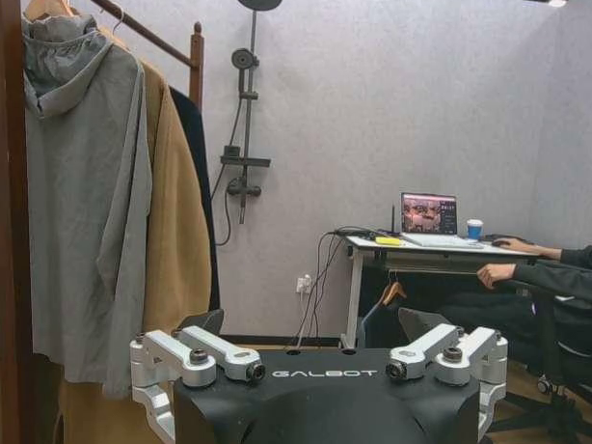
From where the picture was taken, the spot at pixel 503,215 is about 2.4m away.
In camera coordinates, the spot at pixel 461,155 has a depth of 2.4m.
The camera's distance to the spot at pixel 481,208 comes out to 2.4m.
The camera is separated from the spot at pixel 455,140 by 2.4m.
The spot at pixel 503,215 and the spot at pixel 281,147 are 1.5m apart.
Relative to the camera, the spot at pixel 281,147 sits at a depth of 2.2m.
